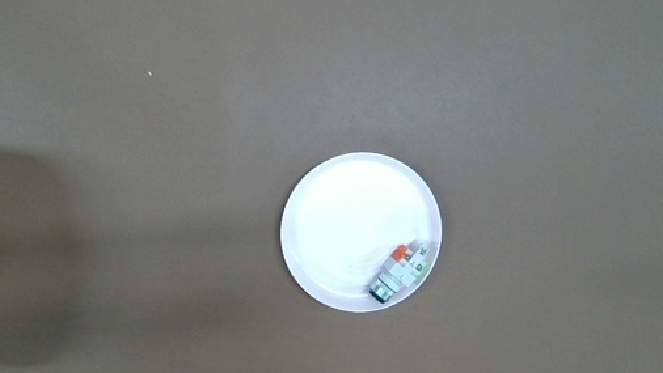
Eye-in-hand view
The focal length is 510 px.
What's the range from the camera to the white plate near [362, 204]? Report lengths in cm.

About 59.0 centimeters

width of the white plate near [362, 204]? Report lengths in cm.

About 18.4 centimeters

